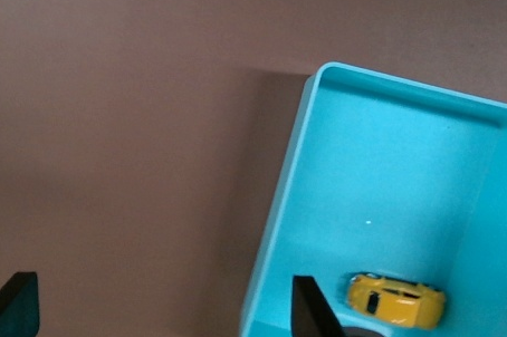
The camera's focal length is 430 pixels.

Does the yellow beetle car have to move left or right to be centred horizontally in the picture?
left

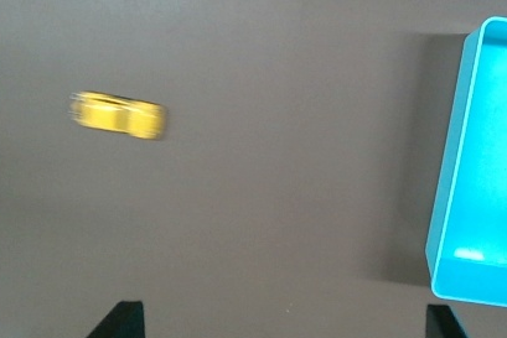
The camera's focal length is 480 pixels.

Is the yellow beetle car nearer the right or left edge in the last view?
left

